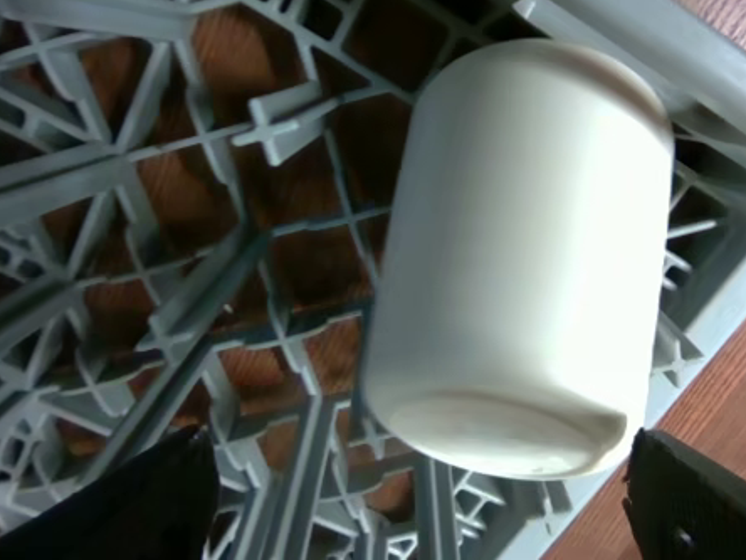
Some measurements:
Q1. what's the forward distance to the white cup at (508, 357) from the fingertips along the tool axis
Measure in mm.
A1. 12 millimetres

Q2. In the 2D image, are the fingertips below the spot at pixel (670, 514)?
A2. no

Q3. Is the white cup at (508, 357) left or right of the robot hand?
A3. right

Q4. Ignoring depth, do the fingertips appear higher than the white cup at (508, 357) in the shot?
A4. no

